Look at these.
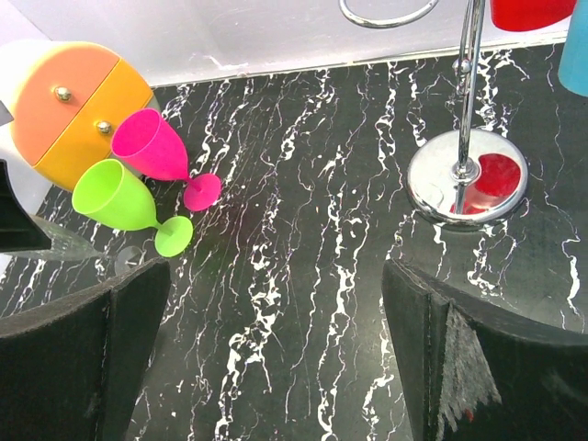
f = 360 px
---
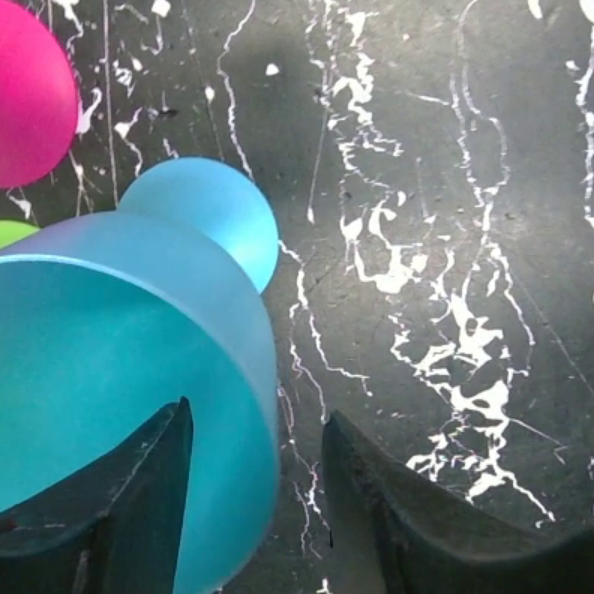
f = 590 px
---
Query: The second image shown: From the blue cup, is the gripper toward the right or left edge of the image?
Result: right
